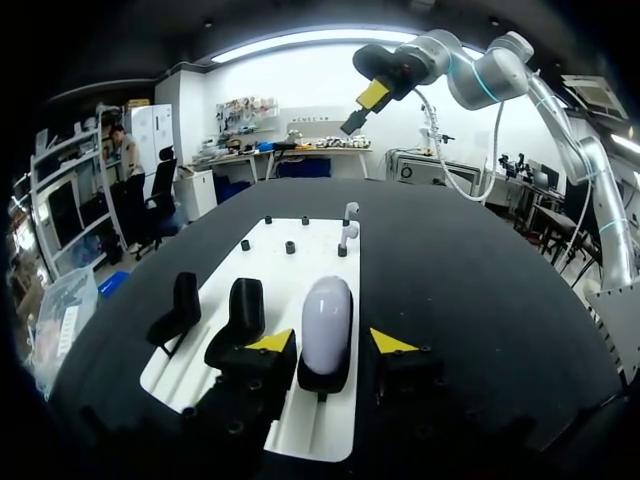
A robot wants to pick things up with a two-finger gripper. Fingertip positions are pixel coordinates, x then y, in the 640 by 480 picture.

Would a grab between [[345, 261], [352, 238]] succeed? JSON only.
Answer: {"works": true}

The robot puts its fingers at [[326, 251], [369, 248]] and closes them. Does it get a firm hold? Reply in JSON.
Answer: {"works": true}

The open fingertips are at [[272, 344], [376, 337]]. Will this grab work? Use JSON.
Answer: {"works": true}

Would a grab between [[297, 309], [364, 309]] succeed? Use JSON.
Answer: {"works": true}

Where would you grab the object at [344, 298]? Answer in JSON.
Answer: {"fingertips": [[283, 342], [366, 342]]}

